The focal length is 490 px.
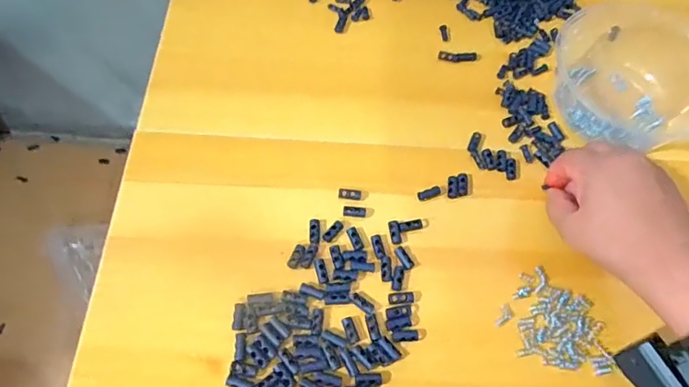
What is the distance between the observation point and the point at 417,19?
0.48 m

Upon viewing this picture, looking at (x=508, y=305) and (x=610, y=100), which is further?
(x=610, y=100)

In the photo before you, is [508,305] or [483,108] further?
[483,108]

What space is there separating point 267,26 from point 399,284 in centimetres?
27.7

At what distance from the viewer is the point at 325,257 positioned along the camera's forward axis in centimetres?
36.7

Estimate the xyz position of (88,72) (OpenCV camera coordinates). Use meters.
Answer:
(-0.426, -0.201, 0.801)

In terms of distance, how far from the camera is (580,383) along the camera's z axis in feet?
1.14

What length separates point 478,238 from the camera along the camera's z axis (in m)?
0.39

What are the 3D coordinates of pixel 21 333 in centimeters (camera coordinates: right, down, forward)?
(-58.3, 25.3, 87.1)

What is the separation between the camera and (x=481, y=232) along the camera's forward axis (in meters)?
0.39

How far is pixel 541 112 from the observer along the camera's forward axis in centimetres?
44.2

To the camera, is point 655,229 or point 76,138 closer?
point 655,229

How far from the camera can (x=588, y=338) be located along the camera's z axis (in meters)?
0.35

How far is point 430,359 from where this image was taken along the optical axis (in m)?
0.34

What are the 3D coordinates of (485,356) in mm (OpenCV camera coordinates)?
(101, 116, 349)

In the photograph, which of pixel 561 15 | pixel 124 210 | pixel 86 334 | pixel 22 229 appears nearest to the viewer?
pixel 86 334

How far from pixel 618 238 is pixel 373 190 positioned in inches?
6.98

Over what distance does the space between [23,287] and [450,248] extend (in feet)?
2.79

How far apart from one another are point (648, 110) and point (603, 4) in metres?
0.13

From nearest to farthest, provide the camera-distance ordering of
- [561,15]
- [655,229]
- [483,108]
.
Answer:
[655,229]
[483,108]
[561,15]

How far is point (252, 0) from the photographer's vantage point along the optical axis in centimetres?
48.0

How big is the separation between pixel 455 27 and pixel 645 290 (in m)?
0.30

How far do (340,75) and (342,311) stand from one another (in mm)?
216
